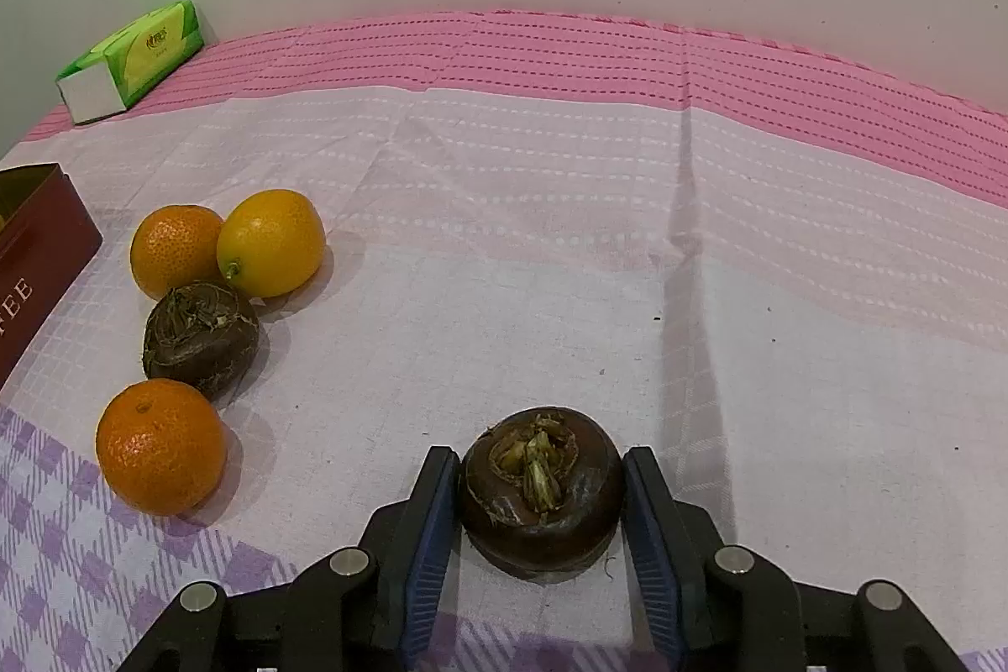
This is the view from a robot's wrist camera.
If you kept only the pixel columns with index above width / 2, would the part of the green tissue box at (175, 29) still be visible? No
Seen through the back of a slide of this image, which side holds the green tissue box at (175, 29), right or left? Right
